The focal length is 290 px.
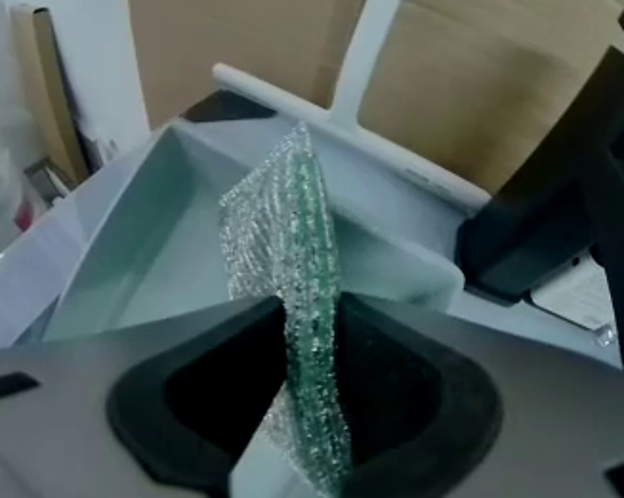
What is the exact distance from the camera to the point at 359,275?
15.0cm

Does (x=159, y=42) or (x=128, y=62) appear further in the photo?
(x=128, y=62)

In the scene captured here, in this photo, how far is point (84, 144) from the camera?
0.620 metres

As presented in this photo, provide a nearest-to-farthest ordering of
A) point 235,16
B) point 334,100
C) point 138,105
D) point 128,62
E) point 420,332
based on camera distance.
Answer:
point 420,332 < point 334,100 < point 235,16 < point 128,62 < point 138,105

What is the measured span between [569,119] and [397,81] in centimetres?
12.1

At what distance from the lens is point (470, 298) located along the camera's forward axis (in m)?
0.174

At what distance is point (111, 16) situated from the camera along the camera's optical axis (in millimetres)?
268

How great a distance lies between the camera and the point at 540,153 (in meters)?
0.119

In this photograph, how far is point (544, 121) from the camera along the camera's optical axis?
0.503 feet

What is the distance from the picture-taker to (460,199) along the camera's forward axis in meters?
0.189

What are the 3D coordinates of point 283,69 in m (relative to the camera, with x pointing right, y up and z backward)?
(-0.027, 0.156, -0.218)

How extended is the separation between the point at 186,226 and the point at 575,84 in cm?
26.3

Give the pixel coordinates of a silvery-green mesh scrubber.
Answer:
(287, 233)

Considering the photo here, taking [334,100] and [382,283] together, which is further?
[334,100]

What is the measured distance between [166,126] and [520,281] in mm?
214

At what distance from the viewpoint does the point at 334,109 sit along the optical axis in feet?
0.592

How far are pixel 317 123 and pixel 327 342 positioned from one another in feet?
0.509

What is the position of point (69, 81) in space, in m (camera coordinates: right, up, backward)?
(-0.559, 0.332, -0.457)
